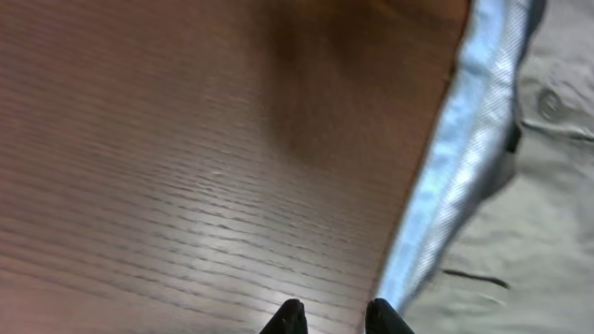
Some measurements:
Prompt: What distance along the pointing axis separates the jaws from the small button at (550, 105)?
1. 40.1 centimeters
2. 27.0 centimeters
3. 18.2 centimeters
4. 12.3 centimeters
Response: 4.

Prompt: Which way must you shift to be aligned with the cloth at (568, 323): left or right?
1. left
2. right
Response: 2.

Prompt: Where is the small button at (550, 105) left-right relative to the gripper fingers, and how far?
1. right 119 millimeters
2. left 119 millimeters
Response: 1.

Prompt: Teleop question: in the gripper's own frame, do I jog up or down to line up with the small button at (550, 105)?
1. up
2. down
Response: 1.

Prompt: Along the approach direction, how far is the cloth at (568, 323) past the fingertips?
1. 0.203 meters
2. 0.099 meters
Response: 2.

